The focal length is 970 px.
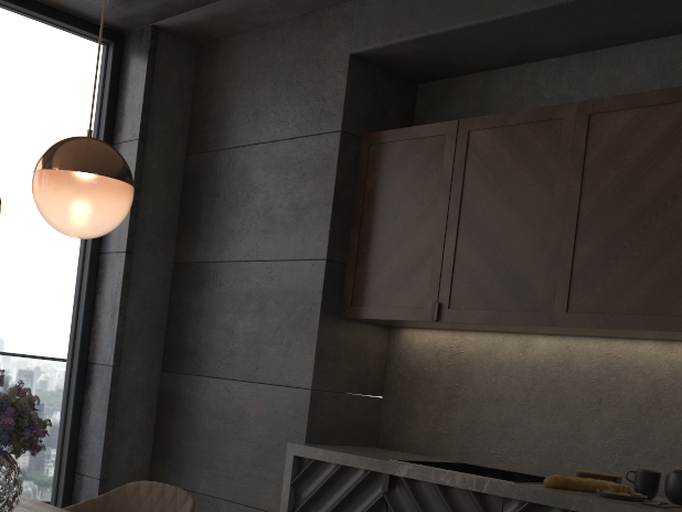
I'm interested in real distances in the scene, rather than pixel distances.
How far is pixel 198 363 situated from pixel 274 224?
861mm

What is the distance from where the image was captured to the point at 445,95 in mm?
4842

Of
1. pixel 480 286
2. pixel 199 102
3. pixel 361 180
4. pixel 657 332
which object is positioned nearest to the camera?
pixel 657 332

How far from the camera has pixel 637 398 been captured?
3.86m

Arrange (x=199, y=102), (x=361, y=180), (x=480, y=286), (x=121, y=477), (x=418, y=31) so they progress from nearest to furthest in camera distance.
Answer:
(x=480, y=286)
(x=418, y=31)
(x=361, y=180)
(x=121, y=477)
(x=199, y=102)

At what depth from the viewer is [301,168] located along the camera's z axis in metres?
4.74

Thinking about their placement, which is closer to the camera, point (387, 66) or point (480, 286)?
point (480, 286)

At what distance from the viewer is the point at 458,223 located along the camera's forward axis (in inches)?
165

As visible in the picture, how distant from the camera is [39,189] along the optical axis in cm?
224

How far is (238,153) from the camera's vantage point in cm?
510

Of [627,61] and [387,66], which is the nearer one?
[627,61]

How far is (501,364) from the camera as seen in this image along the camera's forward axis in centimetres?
433

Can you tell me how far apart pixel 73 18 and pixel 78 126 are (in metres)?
0.55

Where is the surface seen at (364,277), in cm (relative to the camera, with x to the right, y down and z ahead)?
(11, 10, 452)

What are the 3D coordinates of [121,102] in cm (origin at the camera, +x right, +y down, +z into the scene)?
(-119, -83, 535)

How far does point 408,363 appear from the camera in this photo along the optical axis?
15.4 feet

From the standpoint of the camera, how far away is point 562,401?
13.4 ft

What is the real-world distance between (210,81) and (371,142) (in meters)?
1.20

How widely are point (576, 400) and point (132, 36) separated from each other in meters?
3.04

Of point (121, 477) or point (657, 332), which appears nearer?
point (657, 332)

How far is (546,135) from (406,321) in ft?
3.26

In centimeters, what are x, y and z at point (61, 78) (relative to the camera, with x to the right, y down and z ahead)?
(-147, -93, 519)

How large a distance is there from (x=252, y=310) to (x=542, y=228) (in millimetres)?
1572
